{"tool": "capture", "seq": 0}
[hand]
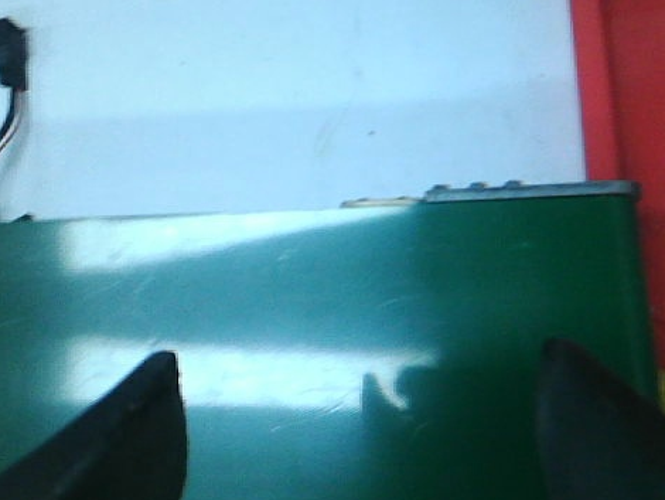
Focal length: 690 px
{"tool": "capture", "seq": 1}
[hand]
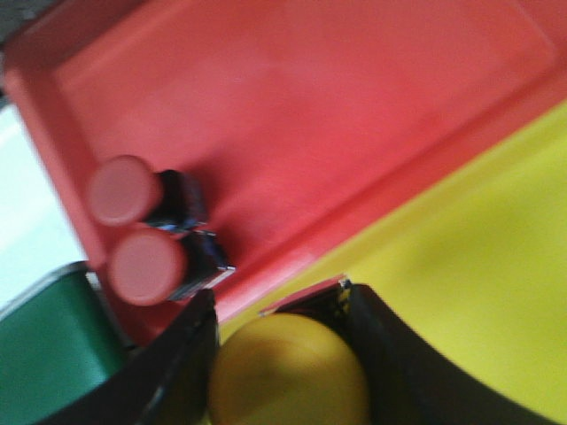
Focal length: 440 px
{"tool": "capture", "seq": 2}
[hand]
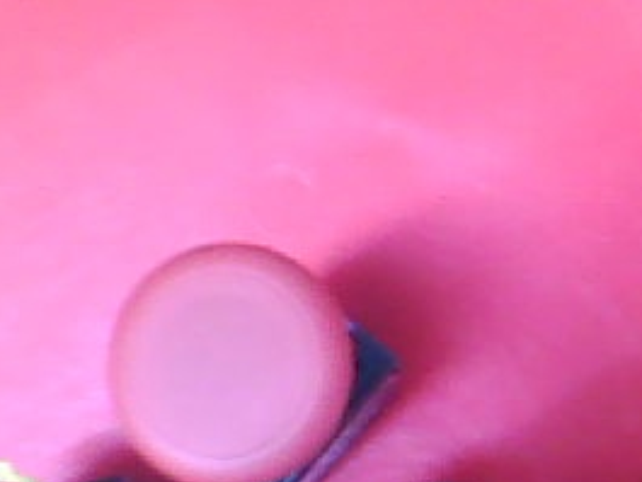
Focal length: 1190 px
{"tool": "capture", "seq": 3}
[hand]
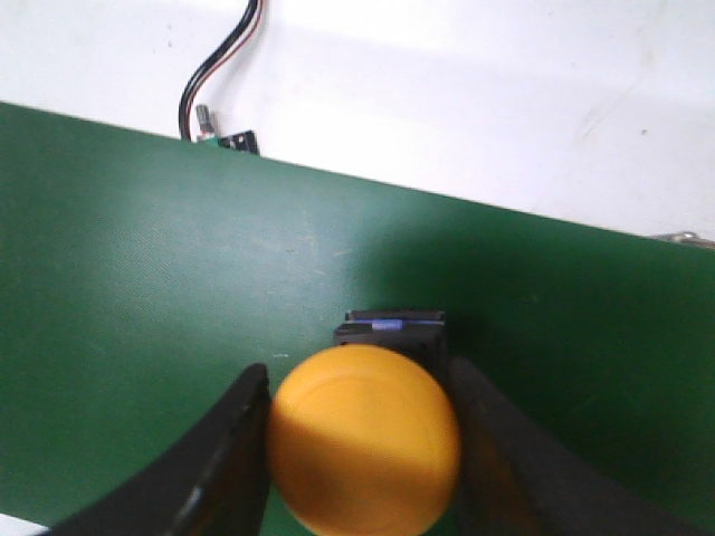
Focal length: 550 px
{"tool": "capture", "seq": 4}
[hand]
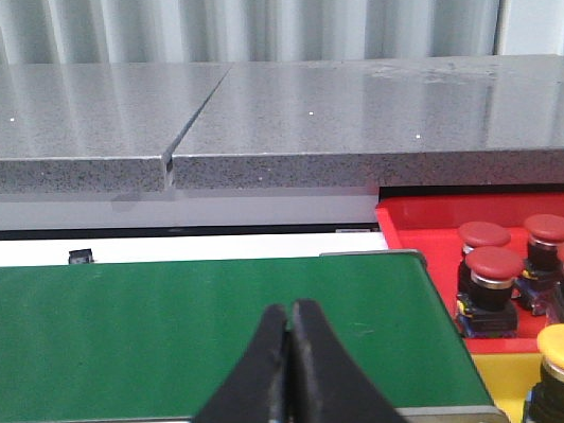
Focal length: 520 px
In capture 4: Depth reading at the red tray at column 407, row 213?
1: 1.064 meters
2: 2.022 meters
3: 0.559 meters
3
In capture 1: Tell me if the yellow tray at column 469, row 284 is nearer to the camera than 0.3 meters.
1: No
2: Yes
2
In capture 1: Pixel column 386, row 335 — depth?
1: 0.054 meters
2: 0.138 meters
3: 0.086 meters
3
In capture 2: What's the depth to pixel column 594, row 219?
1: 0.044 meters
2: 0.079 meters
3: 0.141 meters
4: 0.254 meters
4
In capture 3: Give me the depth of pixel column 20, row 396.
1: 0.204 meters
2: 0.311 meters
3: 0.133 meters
1
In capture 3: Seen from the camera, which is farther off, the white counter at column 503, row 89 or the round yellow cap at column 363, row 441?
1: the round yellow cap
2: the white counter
2
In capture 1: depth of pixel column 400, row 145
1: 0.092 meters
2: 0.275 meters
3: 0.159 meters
2
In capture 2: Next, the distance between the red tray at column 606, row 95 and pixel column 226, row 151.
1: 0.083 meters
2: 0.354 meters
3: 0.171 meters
1
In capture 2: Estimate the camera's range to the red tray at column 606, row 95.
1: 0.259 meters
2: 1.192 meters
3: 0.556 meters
1
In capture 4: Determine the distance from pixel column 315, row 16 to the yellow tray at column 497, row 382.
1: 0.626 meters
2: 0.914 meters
2
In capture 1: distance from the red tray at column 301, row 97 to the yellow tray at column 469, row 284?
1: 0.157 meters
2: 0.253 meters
1
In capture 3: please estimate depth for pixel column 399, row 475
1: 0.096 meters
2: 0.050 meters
1
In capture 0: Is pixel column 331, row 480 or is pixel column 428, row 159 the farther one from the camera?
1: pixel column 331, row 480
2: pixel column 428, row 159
2
